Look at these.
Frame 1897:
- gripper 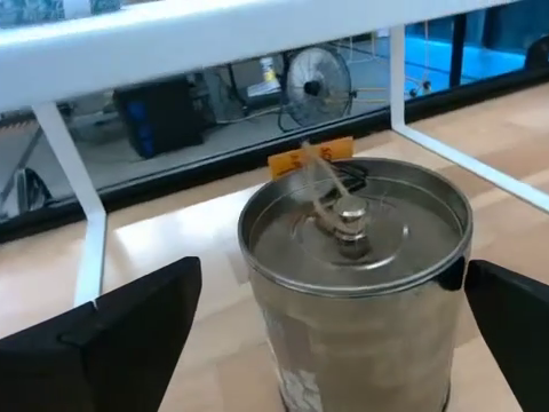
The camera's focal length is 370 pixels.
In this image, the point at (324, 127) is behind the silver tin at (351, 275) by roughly 11.6 in.
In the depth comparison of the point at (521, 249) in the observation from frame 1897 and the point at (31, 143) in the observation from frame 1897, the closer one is the point at (521, 249) in the observation from frame 1897.
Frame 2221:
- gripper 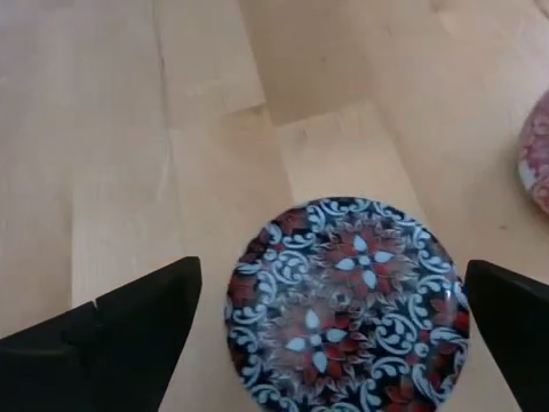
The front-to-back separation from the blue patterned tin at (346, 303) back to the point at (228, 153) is 3.1 in.
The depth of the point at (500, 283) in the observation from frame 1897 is 3.4 in.
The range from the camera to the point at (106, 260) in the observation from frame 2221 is 6.0 in.
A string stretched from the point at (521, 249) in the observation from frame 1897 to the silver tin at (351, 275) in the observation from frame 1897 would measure 7.1 in.
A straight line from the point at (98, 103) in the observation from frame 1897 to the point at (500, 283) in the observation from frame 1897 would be 132.2 in long.
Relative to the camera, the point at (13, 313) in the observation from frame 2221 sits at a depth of 5.9 in.
